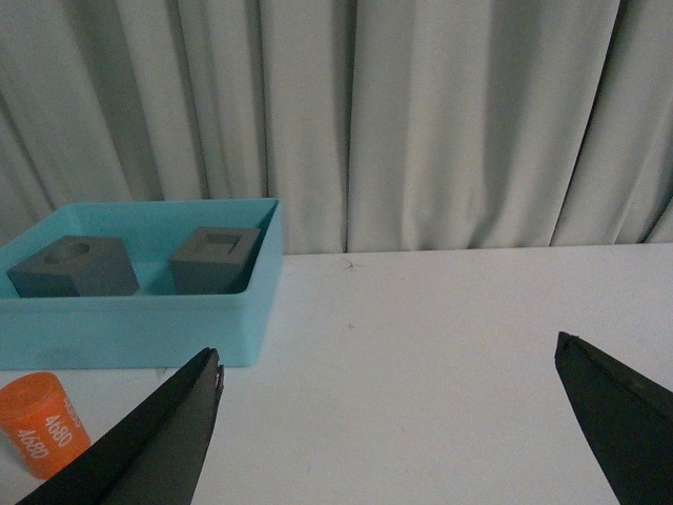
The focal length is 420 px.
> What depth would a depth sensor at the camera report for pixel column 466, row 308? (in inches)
It's 21 inches away.
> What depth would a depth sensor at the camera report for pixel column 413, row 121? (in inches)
It's 21 inches away.
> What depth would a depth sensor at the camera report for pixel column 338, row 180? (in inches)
It's 23 inches away.
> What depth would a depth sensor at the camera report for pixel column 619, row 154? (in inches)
It's 22 inches away.
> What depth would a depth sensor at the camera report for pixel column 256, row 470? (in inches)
It's 14 inches away.
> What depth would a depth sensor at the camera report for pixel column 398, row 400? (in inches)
It's 16 inches away.
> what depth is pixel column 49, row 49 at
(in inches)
Around 19 inches.
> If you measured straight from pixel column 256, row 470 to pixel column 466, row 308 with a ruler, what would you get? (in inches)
roughly 13 inches
